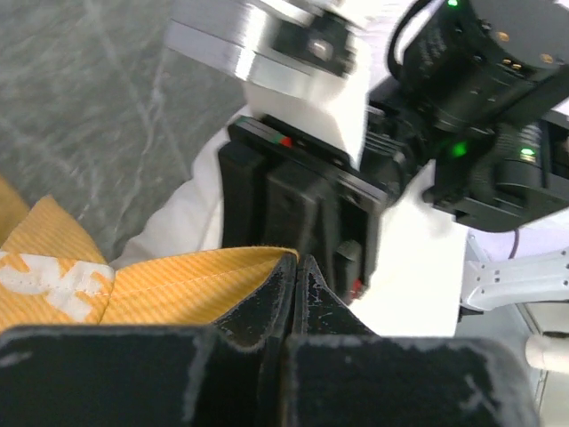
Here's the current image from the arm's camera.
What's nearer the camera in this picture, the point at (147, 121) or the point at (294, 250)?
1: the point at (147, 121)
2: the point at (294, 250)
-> 2: the point at (294, 250)
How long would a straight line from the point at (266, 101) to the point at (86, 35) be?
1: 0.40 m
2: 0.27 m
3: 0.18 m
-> 1: 0.40 m
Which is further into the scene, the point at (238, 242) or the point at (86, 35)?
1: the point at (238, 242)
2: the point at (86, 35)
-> 2: the point at (86, 35)
